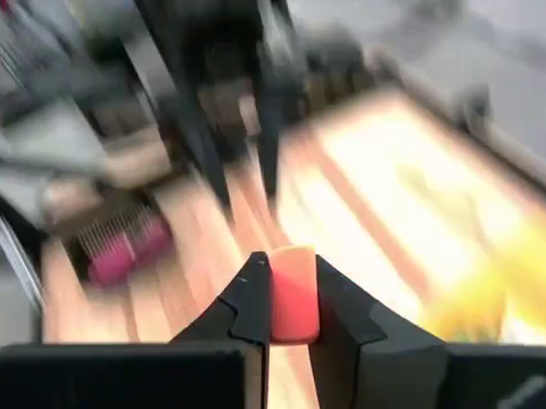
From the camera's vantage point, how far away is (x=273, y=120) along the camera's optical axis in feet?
0.740

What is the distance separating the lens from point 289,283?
8.8 centimetres

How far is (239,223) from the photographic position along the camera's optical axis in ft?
1.954

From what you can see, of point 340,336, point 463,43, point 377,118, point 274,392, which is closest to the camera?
point 340,336

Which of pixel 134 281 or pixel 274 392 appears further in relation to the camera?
pixel 134 281

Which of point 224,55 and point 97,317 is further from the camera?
point 97,317

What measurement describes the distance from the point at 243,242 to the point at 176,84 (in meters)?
0.378

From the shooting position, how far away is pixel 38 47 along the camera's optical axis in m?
0.984

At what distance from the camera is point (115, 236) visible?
0.590 metres

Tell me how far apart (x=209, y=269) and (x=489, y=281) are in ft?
1.214

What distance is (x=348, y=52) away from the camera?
251mm

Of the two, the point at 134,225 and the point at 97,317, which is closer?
the point at 97,317

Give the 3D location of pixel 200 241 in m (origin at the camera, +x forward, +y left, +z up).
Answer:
(0.587, 0.116, -0.059)

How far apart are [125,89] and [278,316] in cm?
19.6

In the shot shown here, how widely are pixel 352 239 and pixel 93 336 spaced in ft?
1.305

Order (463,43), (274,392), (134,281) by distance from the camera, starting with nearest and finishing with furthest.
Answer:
(274,392) → (134,281) → (463,43)

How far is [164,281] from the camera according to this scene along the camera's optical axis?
55.3cm

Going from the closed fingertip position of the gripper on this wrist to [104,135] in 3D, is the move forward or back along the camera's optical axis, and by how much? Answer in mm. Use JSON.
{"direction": "forward", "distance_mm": 137}

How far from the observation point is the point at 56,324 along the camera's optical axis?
0.540 m

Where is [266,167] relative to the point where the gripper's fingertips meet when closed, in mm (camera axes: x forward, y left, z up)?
(109, 8, 41)

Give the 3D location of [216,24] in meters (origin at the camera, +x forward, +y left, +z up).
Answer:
(0.217, 0.034, 0.107)

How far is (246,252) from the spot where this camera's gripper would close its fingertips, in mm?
454

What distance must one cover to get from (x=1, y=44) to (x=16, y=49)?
10.5 cm

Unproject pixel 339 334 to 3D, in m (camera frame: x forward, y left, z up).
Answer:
(0.068, -0.012, -0.024)

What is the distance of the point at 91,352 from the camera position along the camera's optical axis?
0.034 metres

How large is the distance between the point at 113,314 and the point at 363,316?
54.9 centimetres

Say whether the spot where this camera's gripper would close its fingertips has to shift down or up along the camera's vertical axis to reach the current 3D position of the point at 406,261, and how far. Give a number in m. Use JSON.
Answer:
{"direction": "down", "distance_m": 0.058}
